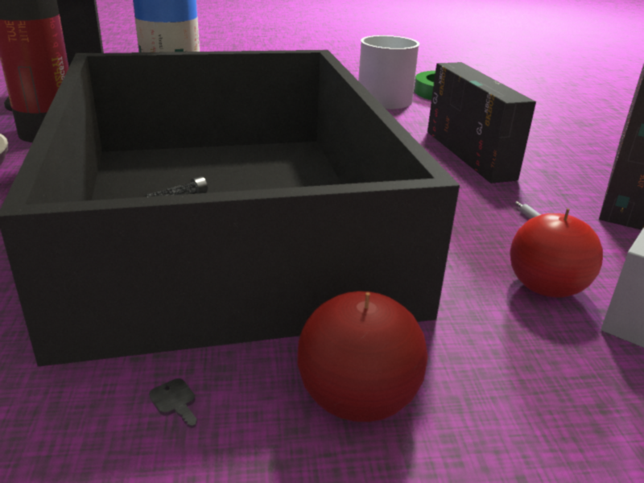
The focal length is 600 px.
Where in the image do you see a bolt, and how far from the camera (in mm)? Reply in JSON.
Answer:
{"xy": [187, 188], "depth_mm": 637}

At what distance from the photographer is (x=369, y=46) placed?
0.908 metres

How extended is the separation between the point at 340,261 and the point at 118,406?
178mm

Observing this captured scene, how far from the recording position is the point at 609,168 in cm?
76.8

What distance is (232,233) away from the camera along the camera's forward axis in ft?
1.316

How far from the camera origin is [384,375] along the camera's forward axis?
34.7cm

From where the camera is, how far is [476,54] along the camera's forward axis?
1.281m

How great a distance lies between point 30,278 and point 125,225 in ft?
0.232

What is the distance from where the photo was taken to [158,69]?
0.709 m

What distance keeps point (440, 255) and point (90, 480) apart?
0.910 feet

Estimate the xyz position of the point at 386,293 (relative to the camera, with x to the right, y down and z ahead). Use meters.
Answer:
(0.050, 0.040, 0.458)

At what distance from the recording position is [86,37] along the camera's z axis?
2.999ft

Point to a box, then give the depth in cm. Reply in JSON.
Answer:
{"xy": [480, 121], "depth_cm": 71.8}

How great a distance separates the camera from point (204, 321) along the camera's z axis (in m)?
0.433

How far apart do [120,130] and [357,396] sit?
52.2cm

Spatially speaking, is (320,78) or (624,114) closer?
(320,78)

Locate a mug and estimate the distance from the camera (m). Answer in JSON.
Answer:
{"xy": [389, 69], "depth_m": 0.909}

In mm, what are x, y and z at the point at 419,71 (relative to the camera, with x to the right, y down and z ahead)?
(185, -325, 1143)

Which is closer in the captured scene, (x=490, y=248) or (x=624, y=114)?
(x=490, y=248)

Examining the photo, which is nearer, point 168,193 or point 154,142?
point 168,193

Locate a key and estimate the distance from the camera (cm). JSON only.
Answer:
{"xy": [175, 400], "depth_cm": 39.3}
